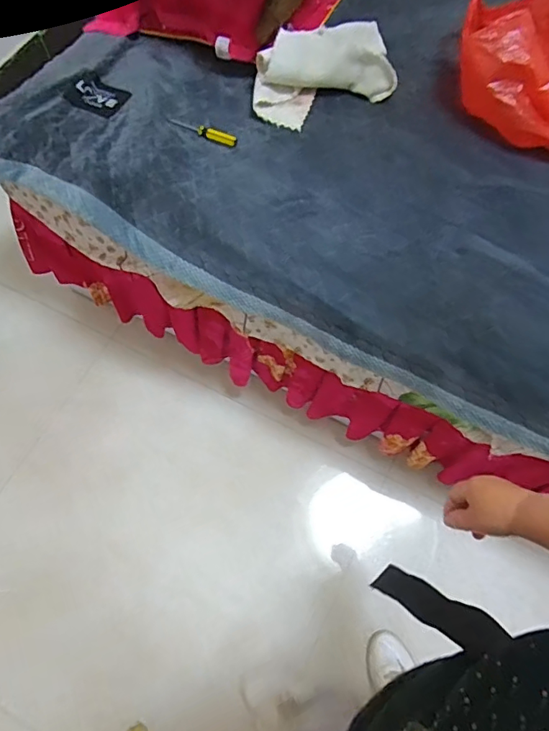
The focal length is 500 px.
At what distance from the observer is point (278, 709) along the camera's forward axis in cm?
93.2

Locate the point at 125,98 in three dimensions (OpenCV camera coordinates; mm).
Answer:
(-280, -503, 942)

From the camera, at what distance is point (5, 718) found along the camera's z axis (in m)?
0.986

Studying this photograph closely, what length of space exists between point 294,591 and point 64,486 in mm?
575

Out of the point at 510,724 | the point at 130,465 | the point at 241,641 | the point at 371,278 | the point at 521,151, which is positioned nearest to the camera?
the point at 510,724

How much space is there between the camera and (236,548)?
1121mm

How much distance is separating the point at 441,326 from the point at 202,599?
76.7 centimetres

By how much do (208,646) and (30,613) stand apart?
15.30 inches

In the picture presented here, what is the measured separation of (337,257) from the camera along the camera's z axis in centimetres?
83.1

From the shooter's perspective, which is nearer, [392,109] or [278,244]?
[278,244]

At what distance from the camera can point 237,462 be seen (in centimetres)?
117.8

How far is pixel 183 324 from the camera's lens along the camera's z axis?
3.630ft

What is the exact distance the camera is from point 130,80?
3.162 ft

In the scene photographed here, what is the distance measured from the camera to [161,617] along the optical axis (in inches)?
42.49

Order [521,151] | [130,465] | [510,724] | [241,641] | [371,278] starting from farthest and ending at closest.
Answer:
[130,465]
[241,641]
[521,151]
[371,278]
[510,724]

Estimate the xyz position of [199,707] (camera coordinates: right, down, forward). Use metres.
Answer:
(-0.151, 0.683, 0.999)

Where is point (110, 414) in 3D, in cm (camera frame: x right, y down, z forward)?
(-40.1, 11.9, 122.1)

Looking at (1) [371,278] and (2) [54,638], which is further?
(2) [54,638]

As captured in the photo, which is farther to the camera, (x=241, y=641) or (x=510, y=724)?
(x=241, y=641)

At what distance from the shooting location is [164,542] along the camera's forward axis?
3.732 ft

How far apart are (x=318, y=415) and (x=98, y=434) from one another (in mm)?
533

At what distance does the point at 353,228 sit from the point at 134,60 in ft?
1.872

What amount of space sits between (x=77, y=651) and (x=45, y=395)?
0.577m
